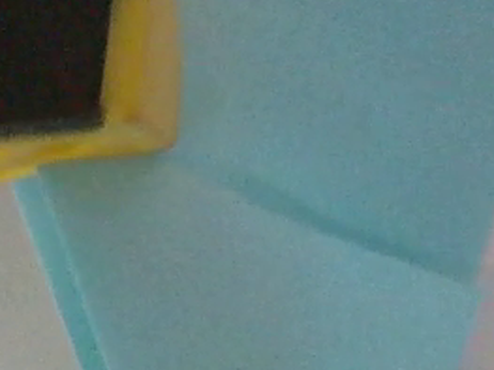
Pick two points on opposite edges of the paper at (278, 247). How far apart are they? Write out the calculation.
Real size ≈ 8.9 cm
Edges: (41, 174), (472, 308)
Size in the image = √((472 − 41)² + (308 − 174)²) = 451 px
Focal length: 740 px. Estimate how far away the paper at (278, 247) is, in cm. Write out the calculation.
Depth = focal length × real size ÷ size in the image = 740 × 8.9 ÷ 451 = 14.6 cm
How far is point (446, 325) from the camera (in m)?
0.14
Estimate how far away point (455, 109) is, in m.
0.15
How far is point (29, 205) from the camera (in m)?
0.15
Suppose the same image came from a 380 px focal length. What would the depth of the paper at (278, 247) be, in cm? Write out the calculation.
Depth = focal length × real size ÷ size in the image = 380 × 8.9 ÷ 451 = 7.5 cm
